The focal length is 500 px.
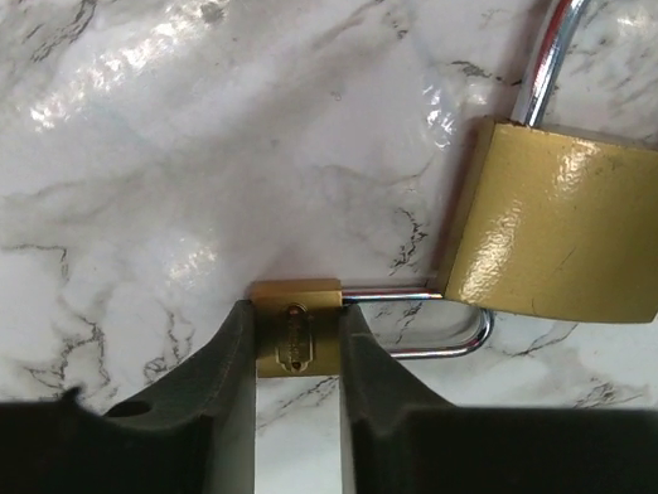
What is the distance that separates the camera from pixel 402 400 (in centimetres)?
7.7

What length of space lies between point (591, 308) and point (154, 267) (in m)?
0.125

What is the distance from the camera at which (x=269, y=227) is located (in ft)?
0.460

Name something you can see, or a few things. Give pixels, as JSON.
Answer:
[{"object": "wire ring", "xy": [455, 349]}]

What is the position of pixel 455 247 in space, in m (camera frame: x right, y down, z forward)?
(0.034, 0.000, 0.133)

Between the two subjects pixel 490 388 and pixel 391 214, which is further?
pixel 490 388

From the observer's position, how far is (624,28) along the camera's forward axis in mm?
123

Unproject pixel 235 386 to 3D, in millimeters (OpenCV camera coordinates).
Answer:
(-17, 25, 89)

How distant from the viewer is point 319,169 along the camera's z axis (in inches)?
5.26

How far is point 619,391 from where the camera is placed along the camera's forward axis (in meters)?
0.178

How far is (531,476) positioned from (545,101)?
11.0 centimetres

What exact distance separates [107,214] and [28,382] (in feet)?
0.226

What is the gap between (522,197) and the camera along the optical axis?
0.405ft

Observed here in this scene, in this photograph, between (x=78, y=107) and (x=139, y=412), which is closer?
(x=139, y=412)

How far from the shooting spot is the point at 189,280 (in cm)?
14.6

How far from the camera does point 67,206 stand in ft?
0.437

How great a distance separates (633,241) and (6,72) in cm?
16.4

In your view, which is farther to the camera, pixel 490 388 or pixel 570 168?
pixel 490 388
